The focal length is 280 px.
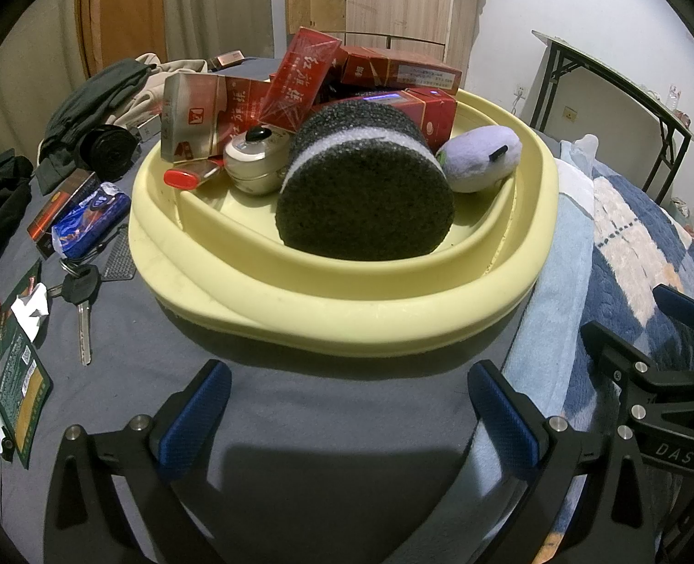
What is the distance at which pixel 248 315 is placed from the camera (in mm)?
84

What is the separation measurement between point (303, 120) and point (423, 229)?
75 millimetres

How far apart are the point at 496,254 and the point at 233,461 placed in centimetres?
13.5

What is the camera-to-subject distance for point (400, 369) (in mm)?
106

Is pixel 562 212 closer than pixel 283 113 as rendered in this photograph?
No

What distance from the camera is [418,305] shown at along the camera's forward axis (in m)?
0.08

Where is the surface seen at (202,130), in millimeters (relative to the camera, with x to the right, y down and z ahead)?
(-81, -84, 126)

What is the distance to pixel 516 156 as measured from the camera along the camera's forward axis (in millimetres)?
120

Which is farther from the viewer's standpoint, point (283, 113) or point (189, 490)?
point (283, 113)

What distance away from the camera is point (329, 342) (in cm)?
8.2

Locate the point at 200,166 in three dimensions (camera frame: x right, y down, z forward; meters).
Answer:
(-0.081, -0.064, 0.133)

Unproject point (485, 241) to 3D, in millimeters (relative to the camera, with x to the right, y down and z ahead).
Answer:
(57, -17, 107)

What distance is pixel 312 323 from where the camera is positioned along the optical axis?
8.1 cm

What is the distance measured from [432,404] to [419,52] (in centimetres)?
168.4

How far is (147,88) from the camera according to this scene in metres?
0.23

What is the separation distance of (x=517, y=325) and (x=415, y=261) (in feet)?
0.23

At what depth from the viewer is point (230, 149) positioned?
0.452 ft

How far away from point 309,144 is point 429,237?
0.176 ft

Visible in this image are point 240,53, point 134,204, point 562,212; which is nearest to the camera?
point 134,204

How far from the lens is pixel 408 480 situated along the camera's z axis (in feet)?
0.27

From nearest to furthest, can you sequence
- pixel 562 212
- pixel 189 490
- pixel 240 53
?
pixel 189 490
pixel 562 212
pixel 240 53

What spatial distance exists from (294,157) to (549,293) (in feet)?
0.44
